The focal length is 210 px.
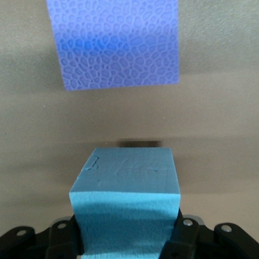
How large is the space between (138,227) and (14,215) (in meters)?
0.183

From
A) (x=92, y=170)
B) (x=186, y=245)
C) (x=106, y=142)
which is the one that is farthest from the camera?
(x=106, y=142)

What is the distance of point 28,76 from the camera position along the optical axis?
0.585ft

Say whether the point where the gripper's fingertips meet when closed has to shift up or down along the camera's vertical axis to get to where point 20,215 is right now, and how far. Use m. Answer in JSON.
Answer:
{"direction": "down", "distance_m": 0.036}

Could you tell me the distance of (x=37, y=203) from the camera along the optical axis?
22.9 centimetres

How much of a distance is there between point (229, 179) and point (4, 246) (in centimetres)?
18.1

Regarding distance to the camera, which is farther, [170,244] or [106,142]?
[106,142]

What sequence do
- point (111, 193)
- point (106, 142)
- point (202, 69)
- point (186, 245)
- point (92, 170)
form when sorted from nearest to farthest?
point (186, 245), point (111, 193), point (92, 170), point (202, 69), point (106, 142)

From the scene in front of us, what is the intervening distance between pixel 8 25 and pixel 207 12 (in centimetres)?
14.9

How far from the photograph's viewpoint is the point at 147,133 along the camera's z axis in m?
0.186

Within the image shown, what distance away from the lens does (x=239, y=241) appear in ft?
0.308

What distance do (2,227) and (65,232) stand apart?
18.5cm

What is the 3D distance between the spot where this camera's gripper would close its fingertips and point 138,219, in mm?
50

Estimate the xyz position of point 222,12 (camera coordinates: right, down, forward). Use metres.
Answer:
(0.067, -0.084, 0.145)

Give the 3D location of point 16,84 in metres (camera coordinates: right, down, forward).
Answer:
(-0.095, -0.038, 0.182)

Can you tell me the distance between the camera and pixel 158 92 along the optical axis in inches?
6.74

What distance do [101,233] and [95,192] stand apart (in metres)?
0.030

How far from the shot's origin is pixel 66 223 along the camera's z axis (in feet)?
0.395

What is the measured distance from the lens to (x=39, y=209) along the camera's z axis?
0.232m

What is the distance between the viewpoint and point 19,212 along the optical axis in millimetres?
236

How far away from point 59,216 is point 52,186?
3.9 centimetres

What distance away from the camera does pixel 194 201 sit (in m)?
0.208

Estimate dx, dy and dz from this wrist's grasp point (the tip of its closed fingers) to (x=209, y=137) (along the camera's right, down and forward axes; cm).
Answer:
(7.0, -5.3, 1.7)

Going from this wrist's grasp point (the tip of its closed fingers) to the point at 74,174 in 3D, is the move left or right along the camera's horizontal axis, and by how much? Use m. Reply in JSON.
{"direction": "left", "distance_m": 0.055}

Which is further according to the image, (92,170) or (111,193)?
(92,170)

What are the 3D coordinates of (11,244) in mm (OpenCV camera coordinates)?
(-56, 55, 102)
